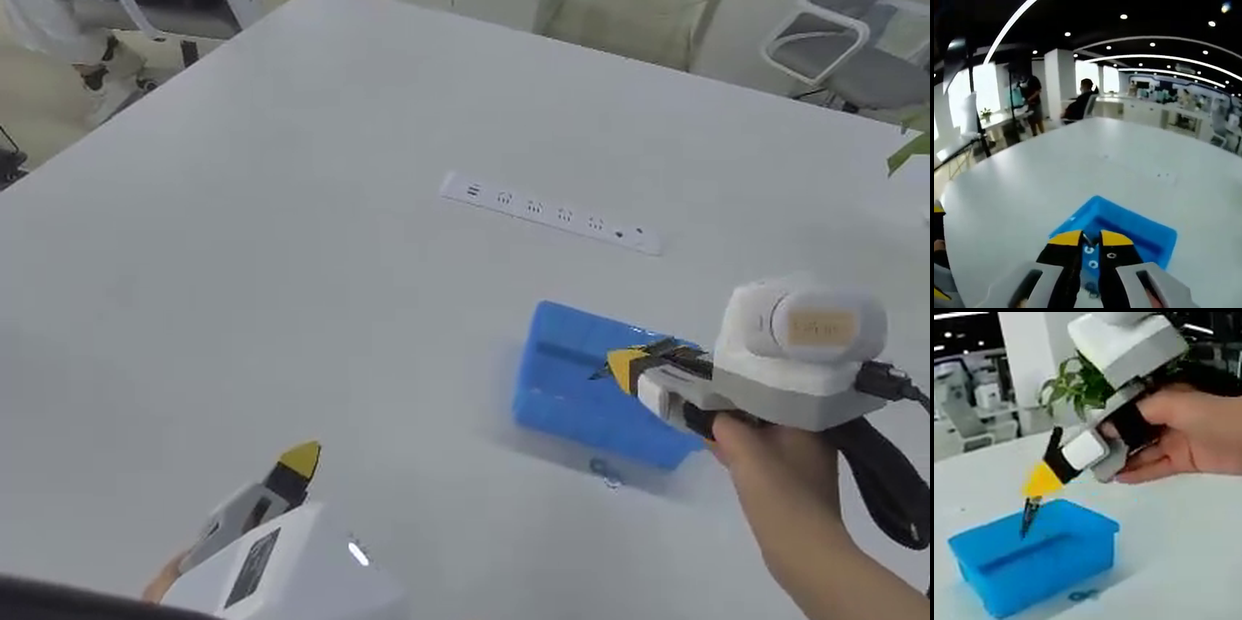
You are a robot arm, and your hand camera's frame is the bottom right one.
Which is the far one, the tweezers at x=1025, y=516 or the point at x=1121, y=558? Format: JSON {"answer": "point at x=1121, y=558"}
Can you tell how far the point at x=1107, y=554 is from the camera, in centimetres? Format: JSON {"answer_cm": 36}
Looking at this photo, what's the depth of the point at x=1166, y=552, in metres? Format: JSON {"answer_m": 0.39}
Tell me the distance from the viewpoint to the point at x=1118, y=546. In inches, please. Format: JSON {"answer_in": 16}
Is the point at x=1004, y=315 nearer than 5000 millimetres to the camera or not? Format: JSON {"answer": true}
